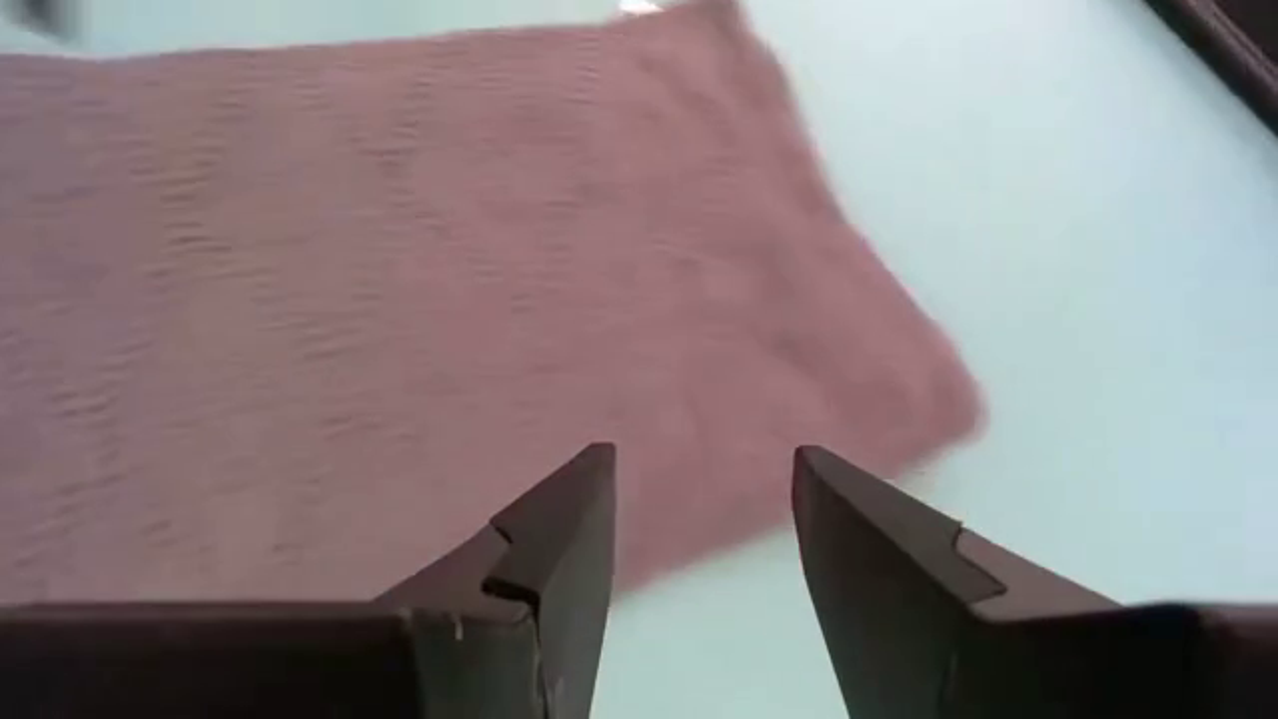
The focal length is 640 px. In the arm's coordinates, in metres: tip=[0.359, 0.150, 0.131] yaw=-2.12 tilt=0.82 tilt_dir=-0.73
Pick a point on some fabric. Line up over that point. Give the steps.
Fabric: at (396, 266)
Spot straight below the gripper: (601, 568)
Error right in the image ≈ -0.087 m
Error up in the image ≈ 0.113 m
Image right, in the arm's axes = (cos(yaw), sin(yaw)) = (cos(-2.12), sin(-2.12)) = (-0.522, -0.853)
Image up, in the arm's axes = (-sin(yaw), cos(yaw)) = (0.853, -0.522)
Move = error right · image right + error up · image up = -0.087 · (-0.522, -0.853) + 0.113 · (0.853, -0.522) = (0.142, 0.015) m
New position = tip + move = (0.359, 0.150) + (0.142, 0.015) = (0.501, 0.165) m
Length of the move = √(0.142² + 0.015²) = 0.143 m
Lined up before the move (within 0.02 m)? 0.143 ≥ 0.02, so no
